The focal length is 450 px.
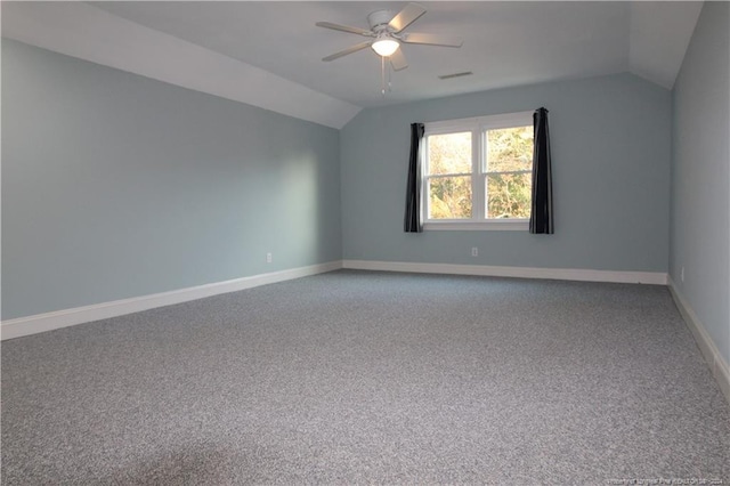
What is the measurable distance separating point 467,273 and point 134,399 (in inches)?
194

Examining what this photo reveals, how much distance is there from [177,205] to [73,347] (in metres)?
1.96

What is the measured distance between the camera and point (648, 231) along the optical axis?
17.1 feet

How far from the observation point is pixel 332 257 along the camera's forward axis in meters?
7.11

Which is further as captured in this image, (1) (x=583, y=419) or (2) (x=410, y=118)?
(2) (x=410, y=118)

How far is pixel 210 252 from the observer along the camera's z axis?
5.04 metres

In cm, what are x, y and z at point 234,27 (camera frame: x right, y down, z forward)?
(-112, -185, 383)

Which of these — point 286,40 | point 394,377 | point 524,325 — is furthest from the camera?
point 286,40

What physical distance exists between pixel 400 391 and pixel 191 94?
4.05 m

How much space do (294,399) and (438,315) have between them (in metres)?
1.97

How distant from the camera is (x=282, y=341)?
10.0 feet

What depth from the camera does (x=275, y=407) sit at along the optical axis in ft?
6.49

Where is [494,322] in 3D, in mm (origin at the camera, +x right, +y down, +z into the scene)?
(1011, 619, 3480)

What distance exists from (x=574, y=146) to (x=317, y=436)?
5.13 metres

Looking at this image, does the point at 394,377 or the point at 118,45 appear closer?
the point at 394,377

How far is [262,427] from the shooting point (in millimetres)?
1791

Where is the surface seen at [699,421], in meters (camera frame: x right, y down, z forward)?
(1.33, 0.71, 1.76)

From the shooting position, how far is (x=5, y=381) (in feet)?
7.80

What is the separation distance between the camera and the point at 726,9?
2.27 m

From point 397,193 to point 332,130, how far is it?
1.46 meters

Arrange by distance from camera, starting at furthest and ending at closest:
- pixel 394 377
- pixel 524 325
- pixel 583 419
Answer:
pixel 524 325, pixel 394 377, pixel 583 419

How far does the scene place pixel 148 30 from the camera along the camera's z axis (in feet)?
12.5

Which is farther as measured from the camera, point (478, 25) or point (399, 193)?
point (399, 193)
